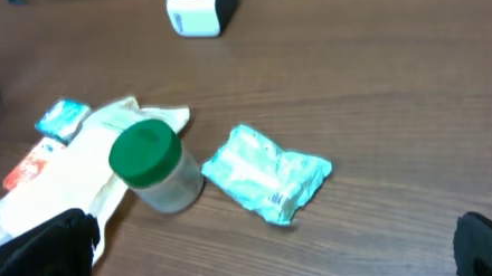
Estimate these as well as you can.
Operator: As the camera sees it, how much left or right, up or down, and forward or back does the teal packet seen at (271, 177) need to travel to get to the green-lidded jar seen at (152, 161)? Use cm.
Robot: left 10.7 centimeters; up 2.1 centimeters; back 3.0 centimeters
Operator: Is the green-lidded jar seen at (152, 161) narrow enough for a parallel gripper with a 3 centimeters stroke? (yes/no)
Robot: no
